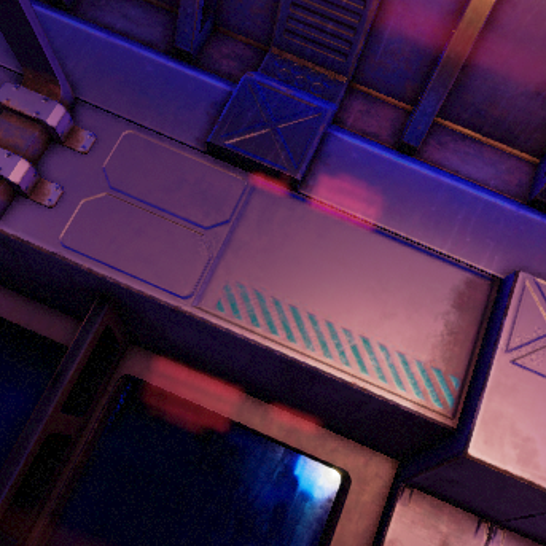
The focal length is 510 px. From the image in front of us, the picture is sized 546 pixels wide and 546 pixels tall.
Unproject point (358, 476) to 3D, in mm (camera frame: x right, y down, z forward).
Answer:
(403, 953, 2344)

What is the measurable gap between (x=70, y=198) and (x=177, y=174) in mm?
439

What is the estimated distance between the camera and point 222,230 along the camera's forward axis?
2.10 metres

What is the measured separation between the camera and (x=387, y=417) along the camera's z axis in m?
2.05

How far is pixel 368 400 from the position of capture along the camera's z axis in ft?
6.52

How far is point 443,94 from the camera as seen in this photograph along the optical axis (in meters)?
2.20

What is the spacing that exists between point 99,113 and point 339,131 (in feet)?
3.46

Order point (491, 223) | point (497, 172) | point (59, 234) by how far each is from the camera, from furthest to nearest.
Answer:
point (497, 172) > point (491, 223) > point (59, 234)

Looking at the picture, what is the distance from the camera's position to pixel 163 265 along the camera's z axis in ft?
6.67

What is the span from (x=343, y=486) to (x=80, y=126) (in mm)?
2023

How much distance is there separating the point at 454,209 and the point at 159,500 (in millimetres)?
1910

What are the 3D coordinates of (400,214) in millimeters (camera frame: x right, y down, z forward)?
(543, -246, 2161)

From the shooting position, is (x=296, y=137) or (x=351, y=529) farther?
(x=351, y=529)

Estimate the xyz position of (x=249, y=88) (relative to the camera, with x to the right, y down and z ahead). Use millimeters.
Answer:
(-99, -780, 2186)

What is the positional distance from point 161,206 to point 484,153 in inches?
61.7

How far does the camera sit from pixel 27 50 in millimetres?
1923

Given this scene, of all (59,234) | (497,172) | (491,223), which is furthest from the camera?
(497,172)

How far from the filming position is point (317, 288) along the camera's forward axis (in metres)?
2.05

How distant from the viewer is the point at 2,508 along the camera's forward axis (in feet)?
6.19

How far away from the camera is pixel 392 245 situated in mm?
2131

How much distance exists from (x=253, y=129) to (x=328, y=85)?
21.6 inches

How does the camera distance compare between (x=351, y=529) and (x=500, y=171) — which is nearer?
(x=351, y=529)

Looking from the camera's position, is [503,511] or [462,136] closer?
[503,511]
